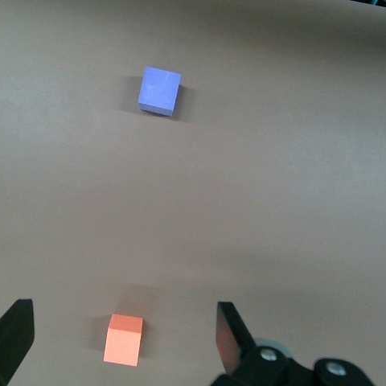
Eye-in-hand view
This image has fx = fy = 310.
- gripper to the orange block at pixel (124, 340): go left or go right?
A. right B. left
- B
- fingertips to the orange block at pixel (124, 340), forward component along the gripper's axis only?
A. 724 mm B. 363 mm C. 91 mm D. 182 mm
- B
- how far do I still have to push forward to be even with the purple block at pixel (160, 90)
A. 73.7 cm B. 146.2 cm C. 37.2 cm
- C
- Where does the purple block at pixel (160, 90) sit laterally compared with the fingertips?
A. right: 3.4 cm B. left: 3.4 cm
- A
